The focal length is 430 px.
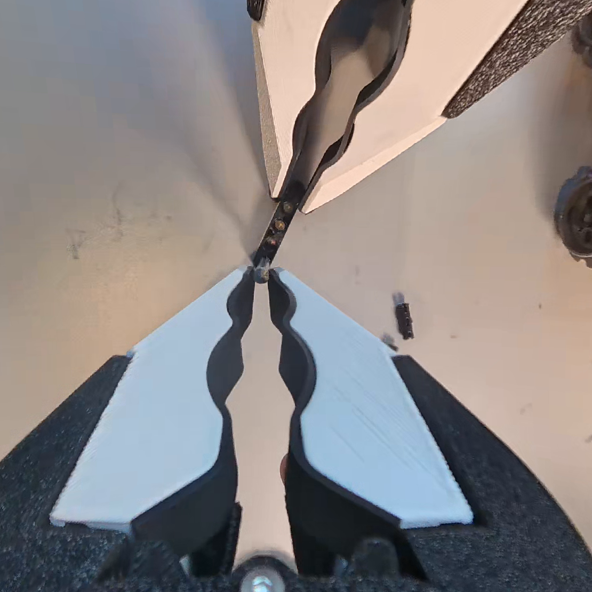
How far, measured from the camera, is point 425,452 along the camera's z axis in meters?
0.074

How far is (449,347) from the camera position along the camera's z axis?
7.93 inches

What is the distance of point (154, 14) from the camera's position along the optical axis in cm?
16.8

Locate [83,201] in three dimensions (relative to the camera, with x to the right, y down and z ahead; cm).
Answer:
(-8.7, -3.8, 17.1)

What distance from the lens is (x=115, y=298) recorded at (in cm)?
17.8

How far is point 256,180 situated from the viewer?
180 mm

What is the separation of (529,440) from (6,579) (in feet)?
0.731

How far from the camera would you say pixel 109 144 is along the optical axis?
0.171 meters

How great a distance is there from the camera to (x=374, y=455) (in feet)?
0.239

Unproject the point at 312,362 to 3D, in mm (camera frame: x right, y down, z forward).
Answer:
(3, 15, 94)

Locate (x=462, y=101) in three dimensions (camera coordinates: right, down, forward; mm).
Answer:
(47, -55, 129)

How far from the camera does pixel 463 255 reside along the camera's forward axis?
0.197 m

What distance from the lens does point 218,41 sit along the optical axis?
0.565 feet
